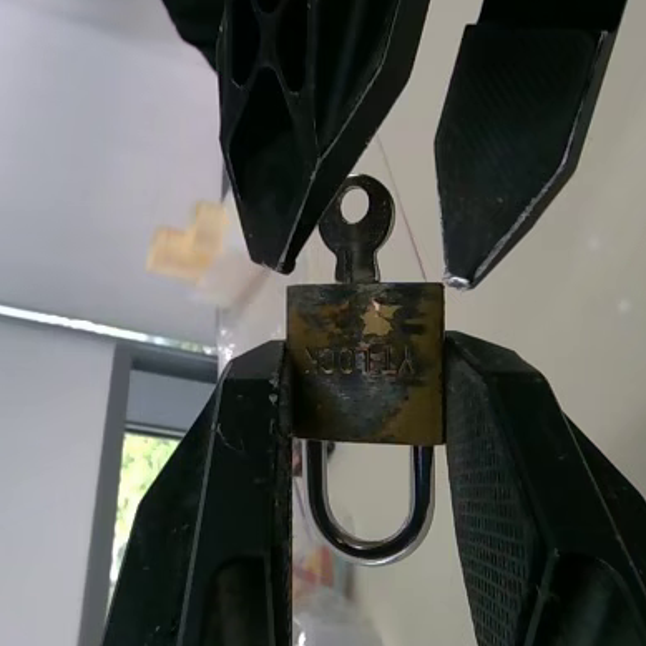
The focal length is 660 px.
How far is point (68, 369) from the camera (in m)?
0.936
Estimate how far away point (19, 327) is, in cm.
94.9
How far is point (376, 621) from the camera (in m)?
0.340
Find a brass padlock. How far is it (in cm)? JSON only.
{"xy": [362, 336], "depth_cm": 9.4}
